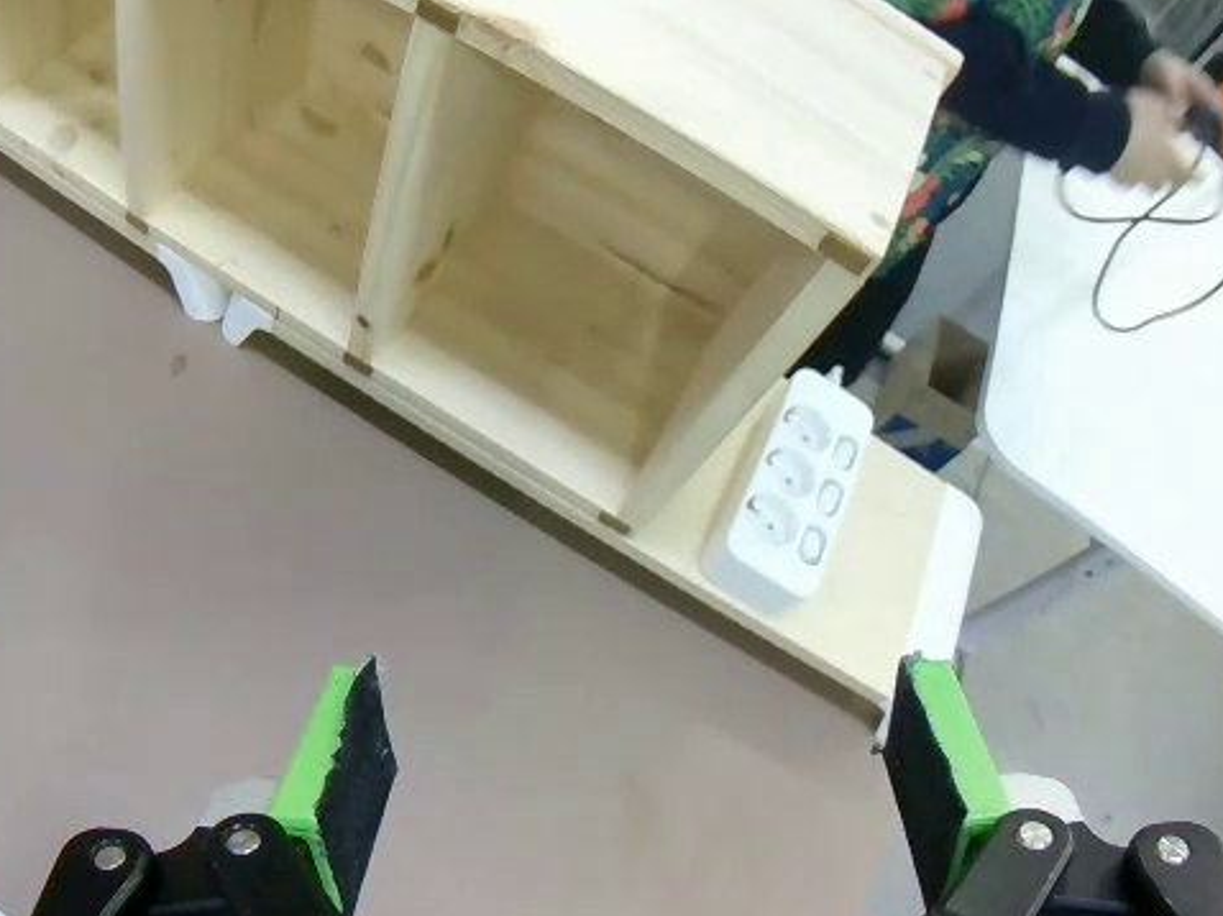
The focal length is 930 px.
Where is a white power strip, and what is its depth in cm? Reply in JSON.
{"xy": [768, 546], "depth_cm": 57.3}
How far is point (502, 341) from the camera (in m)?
0.61
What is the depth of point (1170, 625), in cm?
215.3
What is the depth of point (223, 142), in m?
0.59
